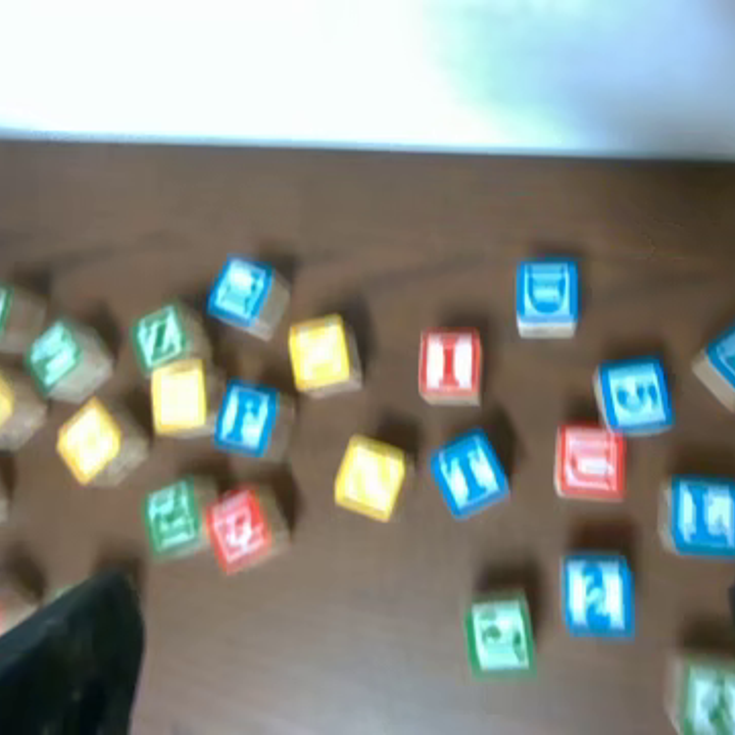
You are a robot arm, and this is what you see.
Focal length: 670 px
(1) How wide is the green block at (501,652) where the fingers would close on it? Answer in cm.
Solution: Around 2.9 centimeters, I'd say.
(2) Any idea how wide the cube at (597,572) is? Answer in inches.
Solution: The cube at (597,572): about 1.2 inches.
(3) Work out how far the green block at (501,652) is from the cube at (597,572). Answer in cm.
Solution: approx 5.8 centimeters
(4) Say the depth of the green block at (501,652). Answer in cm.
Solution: Depth: 30.6 centimeters.
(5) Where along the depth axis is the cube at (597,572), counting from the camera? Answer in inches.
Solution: Somewhere near 12.1 inches.
